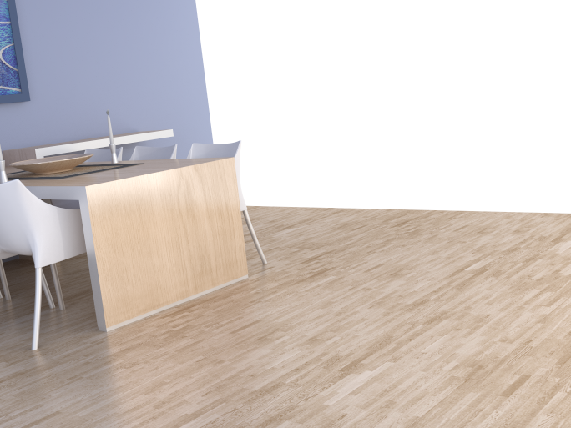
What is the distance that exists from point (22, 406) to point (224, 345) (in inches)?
33.0

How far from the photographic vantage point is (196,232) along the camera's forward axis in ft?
13.4

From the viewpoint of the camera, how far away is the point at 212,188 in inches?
164

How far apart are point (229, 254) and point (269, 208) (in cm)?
267

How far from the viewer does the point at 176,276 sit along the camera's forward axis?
3980 mm

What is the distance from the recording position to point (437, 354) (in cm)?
285

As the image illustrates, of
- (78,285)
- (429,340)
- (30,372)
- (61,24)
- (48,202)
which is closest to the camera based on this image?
(429,340)

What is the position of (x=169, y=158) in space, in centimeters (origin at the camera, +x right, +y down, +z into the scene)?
(-76, -36, 491)

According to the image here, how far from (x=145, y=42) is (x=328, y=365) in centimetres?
459

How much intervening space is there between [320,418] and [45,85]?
14.4 feet

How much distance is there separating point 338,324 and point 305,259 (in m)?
1.37

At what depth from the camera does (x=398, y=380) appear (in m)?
2.66

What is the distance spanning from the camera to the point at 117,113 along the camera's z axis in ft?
21.3

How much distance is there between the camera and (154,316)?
3.83m

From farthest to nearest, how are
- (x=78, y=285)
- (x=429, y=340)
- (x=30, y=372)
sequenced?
(x=78, y=285)
(x=30, y=372)
(x=429, y=340)

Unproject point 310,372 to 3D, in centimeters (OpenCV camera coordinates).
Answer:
(10, 60, 283)

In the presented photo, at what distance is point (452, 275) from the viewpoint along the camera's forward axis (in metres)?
3.92

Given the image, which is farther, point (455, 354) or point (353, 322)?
point (353, 322)

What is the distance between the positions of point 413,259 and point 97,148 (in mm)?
3190

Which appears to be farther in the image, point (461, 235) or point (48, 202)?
point (48, 202)

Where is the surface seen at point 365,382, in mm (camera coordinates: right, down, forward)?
(288, 605, 2677)

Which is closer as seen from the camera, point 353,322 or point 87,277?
point 353,322

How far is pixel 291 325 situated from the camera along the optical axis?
3415 mm
